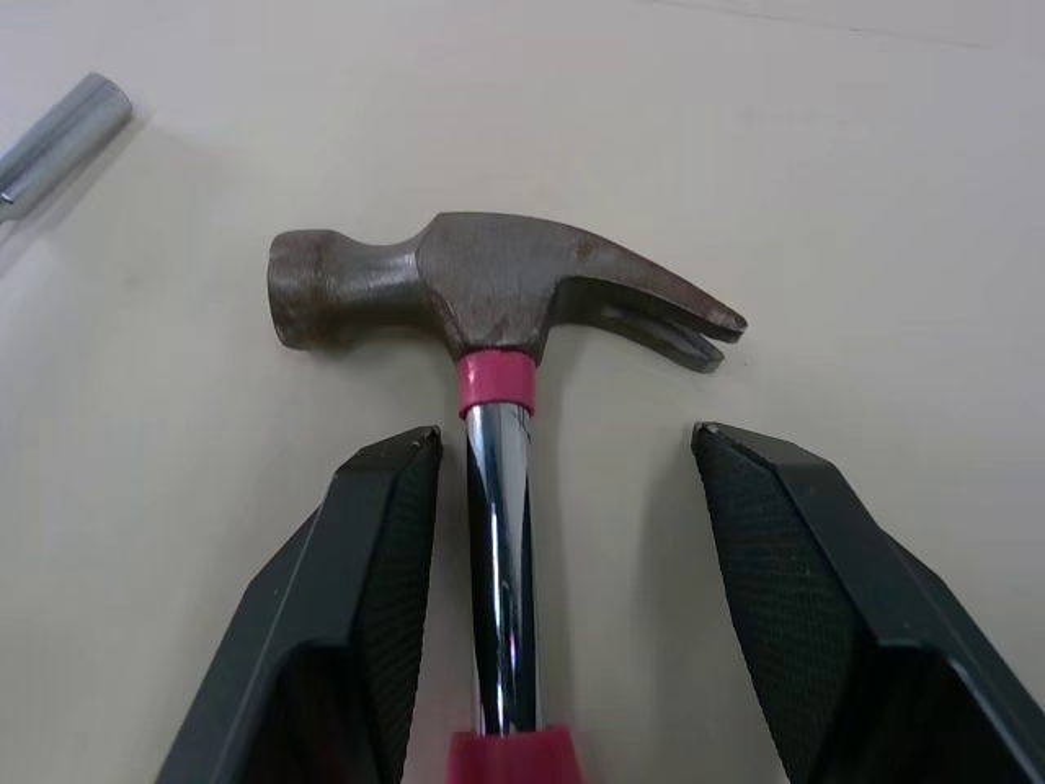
Q1. Could you tell me how long the thin shaft seen at (498,436) is in the real world?
A1. approximately 4.3cm

Q2. What's the range from the camera to the hammer seen at (484,281)?
A2. approximately 10.1cm

Q3. How far is the thin shaft seen at (498,436) from where the picture was taken?
A3. approximately 9.3cm

